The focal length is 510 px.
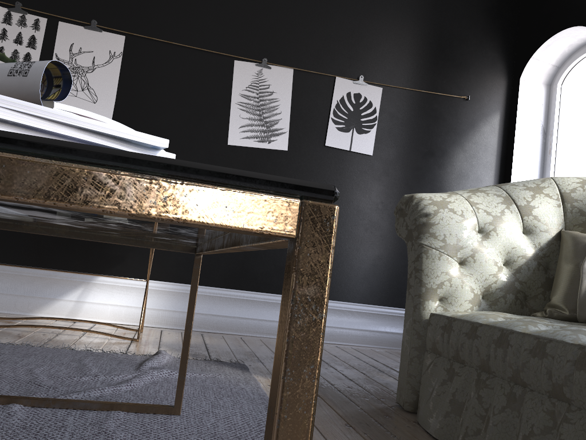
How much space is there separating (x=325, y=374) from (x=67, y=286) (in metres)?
1.97

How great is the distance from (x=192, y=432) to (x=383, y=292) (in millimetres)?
2772

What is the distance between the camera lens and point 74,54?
11.9 feet

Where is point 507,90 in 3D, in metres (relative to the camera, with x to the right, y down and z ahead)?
(1.87, -1.22, 4.43)

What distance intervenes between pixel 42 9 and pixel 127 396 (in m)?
3.05

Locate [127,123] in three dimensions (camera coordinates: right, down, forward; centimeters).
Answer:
(-120, -77, 368)

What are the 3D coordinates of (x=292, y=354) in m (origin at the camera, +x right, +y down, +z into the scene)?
(0.00, 0.07, 0.29)

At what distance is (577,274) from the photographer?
6.38 ft

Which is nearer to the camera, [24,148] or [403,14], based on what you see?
[24,148]

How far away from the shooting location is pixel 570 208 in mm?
2264

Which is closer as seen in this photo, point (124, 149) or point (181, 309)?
point (124, 149)

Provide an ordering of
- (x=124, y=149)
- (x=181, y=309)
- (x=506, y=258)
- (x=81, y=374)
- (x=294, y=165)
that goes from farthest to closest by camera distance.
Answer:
(x=294, y=165)
(x=181, y=309)
(x=506, y=258)
(x=81, y=374)
(x=124, y=149)

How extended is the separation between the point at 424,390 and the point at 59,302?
261cm

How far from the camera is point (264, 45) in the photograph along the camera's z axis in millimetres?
3948

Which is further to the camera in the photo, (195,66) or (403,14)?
(403,14)

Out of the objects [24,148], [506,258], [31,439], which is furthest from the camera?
[506,258]

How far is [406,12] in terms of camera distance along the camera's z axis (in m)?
4.24

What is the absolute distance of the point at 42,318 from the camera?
3167 millimetres

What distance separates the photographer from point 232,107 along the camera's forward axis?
12.7 ft

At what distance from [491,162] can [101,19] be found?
10.8ft

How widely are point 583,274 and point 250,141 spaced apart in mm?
2572

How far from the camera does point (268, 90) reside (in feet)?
12.9

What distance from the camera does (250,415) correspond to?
5.73ft
